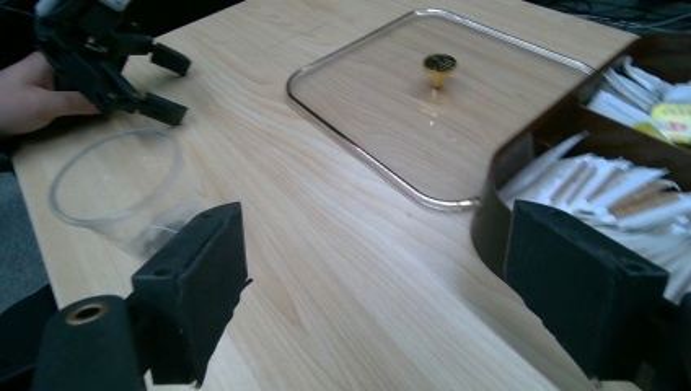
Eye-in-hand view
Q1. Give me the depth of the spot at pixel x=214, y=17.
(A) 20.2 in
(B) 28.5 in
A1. (A)

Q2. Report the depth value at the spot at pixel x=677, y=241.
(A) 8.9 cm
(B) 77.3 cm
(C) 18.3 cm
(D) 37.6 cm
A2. (C)

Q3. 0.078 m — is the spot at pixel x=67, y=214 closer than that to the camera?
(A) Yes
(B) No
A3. (B)

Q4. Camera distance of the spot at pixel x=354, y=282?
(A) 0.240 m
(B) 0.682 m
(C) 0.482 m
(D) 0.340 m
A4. (A)

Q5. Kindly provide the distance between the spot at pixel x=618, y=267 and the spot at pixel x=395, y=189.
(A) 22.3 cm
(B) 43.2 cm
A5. (A)

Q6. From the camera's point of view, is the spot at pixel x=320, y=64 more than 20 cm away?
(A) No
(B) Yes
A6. (B)

